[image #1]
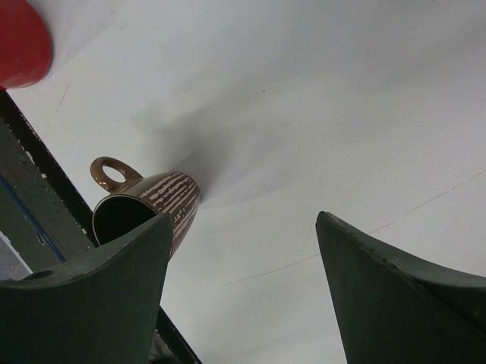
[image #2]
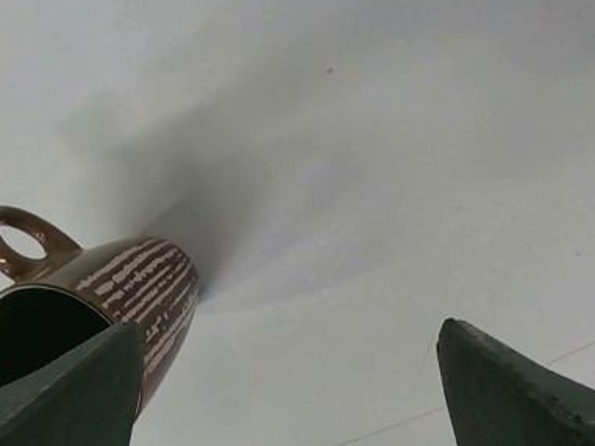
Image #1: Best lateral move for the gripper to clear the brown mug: right.
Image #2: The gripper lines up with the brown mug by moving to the left.
